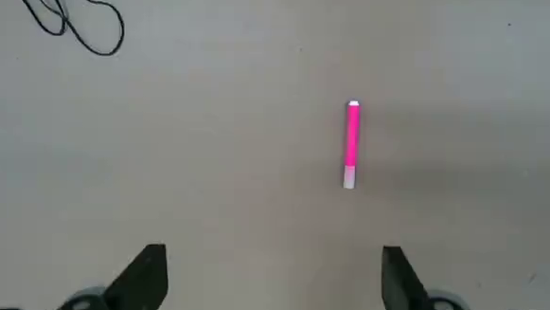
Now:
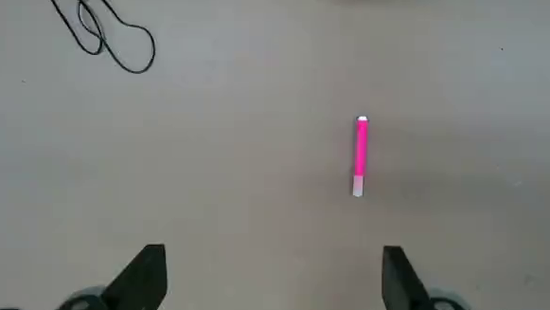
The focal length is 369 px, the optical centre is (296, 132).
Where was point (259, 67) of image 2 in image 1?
[240, 48]
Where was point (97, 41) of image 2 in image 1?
[60, 20]
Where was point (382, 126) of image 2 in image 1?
[377, 112]
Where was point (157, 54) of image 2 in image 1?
[126, 33]
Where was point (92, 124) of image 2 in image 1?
[58, 113]
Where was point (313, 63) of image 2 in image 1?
[299, 42]
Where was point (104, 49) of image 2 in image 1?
[67, 29]
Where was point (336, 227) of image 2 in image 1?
[327, 223]
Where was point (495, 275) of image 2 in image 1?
[499, 272]
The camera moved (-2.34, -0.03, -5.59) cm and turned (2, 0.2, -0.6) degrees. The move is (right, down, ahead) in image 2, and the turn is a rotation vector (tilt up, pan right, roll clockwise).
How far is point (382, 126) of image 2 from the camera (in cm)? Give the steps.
Same point in image 1: (377, 112)
Lens distortion: small
Corrected for the turn = (377, 112) rotated by (-2, -0.2, 0.6) degrees = (376, 126)
Disparity in x = 376 - 382 = -6 px, too small to triangulate
Estimated depth ≈ 60.1 cm
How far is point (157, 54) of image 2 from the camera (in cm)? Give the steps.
Same point in image 1: (126, 33)
Lens distortion: small
Corrected for the turn = (126, 33) rotated by (-2, -0.2, 0.6) degrees = (127, 45)
Disparity in x = 127 - 157 = -30 px
Pixels from centre = 127 - 296 = -169 px
Depth = (focal length × move right - pixels from centre × move ahead) / disparity = (369 × (-2.34) - (-169) × (-5.59)) / (-30) = (-863.46 - 944.71) / (-30) = -1808.17 / (-30) = 60.3 cm
